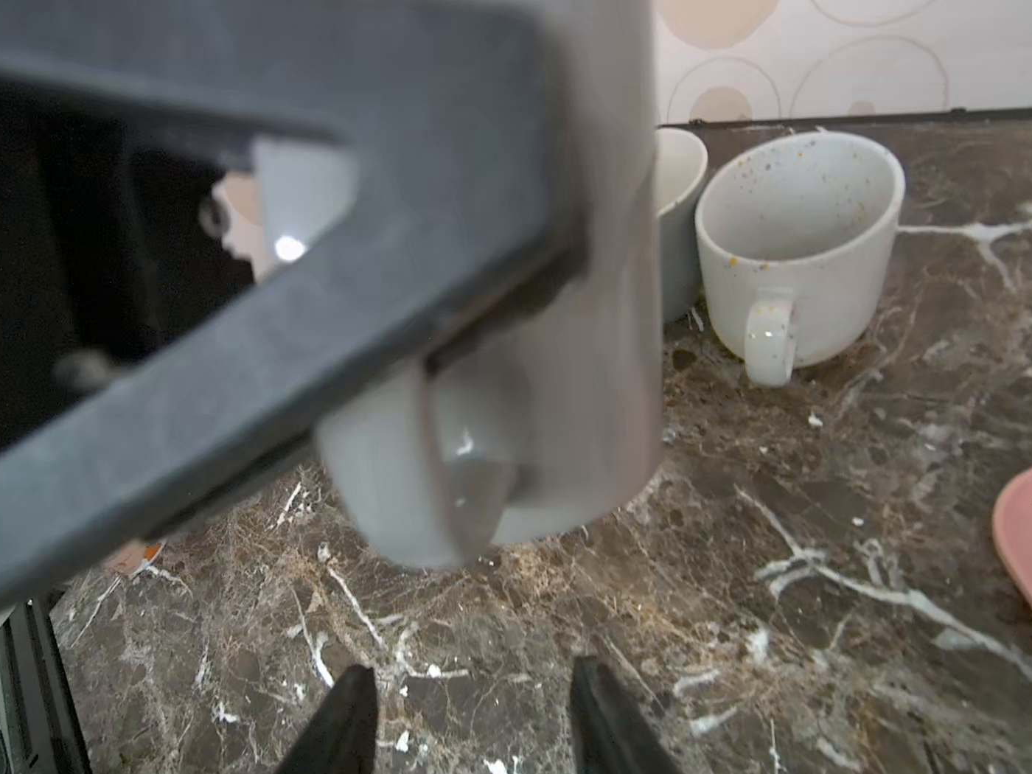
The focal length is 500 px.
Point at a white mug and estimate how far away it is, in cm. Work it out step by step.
Position in the image: (801, 206)
Opposite edges: (762, 385), (814, 132)
Size in the image = √((814 - 762)² + (385 - 132)²) = 258 px
True size ≈ 13.5 cm
Distance = focal length · true size / size in the image = 500 · 13.5 / 258 = 26.2 cm
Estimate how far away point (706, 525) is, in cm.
28.0
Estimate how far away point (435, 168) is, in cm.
3.6
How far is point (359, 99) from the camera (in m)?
0.04
